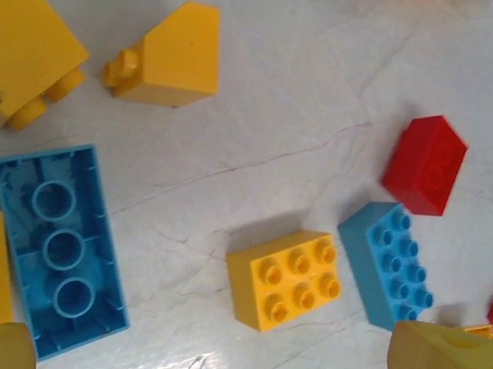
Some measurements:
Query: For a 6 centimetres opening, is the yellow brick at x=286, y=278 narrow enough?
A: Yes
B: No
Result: A
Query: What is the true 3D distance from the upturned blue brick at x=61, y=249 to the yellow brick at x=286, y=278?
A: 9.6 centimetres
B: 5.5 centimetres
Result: A
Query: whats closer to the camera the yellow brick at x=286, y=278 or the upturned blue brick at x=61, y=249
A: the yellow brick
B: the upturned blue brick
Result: B
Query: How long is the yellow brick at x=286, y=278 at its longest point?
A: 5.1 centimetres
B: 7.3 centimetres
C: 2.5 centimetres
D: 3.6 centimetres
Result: A
